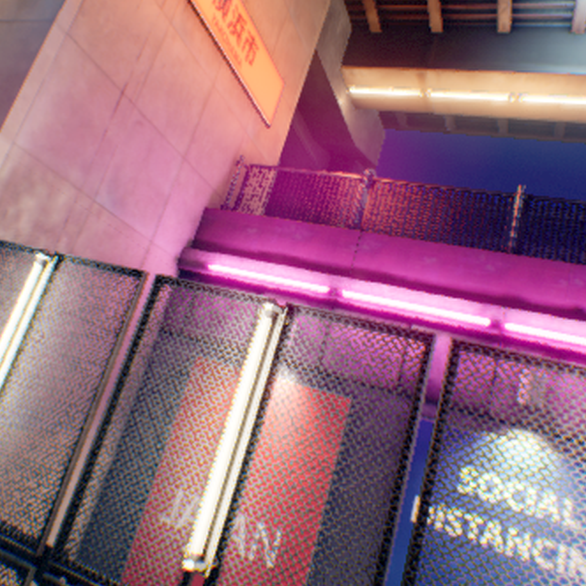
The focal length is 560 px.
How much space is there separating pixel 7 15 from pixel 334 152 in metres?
14.4

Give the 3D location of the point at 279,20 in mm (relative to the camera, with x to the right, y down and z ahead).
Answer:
(-285, -5711, 11211)

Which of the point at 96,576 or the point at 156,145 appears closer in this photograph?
the point at 96,576

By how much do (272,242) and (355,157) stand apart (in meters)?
11.9

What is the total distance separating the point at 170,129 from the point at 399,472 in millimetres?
6610

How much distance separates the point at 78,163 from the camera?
7.10m

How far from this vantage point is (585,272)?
25.6ft

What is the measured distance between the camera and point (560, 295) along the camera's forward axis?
782 centimetres

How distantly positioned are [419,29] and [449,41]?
3.30ft

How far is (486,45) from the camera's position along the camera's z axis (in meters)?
14.6

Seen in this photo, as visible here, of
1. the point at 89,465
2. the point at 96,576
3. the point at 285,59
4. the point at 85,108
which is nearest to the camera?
the point at 96,576

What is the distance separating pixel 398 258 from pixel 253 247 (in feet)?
8.02

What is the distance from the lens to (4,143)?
6054 millimetres

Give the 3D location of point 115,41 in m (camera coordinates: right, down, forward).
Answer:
(-2.38, -3.39, 7.20)

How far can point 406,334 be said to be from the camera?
421cm

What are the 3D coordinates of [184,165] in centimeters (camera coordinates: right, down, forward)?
(-182, -217, 922)

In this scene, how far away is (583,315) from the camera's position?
7.67m

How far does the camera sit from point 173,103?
8617mm

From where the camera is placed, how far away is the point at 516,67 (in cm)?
1413

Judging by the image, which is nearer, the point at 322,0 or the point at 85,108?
the point at 85,108

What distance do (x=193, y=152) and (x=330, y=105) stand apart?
8.22 m

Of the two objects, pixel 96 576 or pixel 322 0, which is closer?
pixel 96 576

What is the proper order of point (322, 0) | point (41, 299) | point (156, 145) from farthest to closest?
point (322, 0)
point (156, 145)
point (41, 299)
